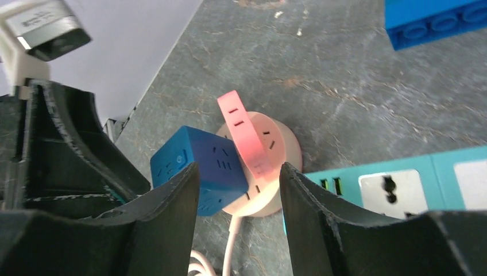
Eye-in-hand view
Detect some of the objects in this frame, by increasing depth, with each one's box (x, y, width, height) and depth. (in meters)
1. blue plastic brick: [305, 146, 182, 64]; 0.137 m
2. teal switch panel: [305, 146, 182, 72]; 0.147 m
3. blue plastic brick: [385, 0, 102, 51]; 0.167 m
4. pink block: [218, 90, 55, 89]; 0.179 m
5. blue plastic brick: [150, 126, 98, 90]; 0.202 m
6. white round device: [217, 112, 85, 105]; 0.212 m

